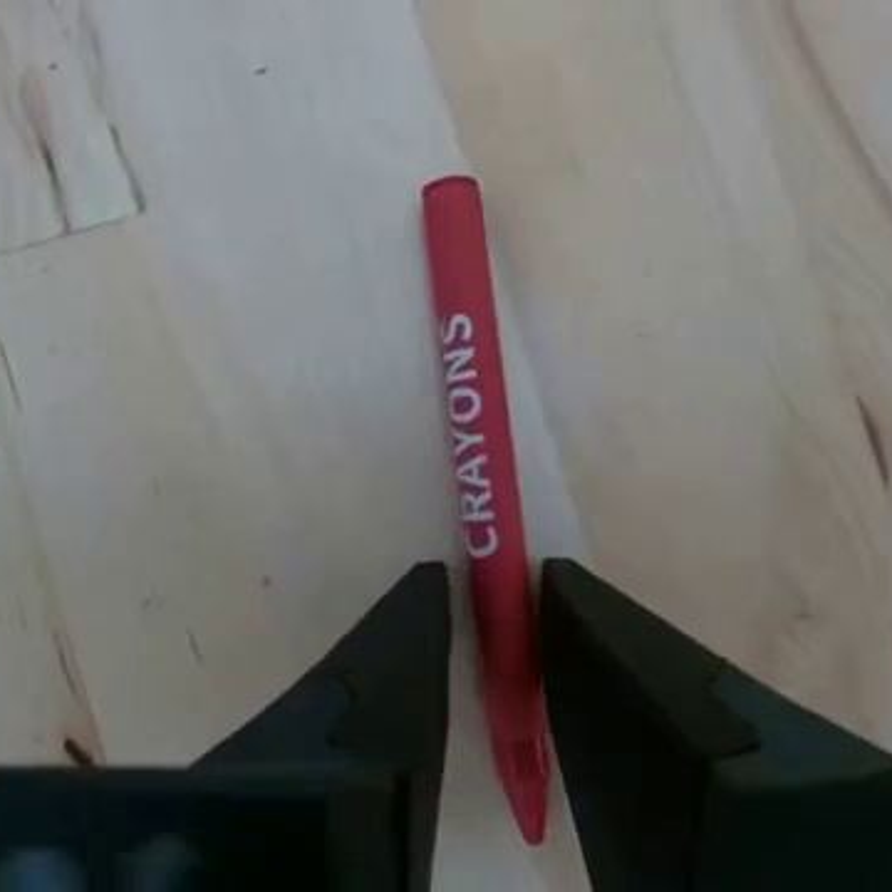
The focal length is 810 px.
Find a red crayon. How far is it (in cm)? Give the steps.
Location: (457, 231)
Edges: (448, 179), (532, 843)
Size in the image = √((532 - 448)² + (843 - 179)²) = 669 px
Real size ≈ 7.8 cm
Distance from the camera = focal length × real size / size in the image = 810 × 7.8 / 669 = 9.4 cm
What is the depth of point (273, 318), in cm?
9.1
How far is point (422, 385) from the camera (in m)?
0.093
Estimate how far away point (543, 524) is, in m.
0.095
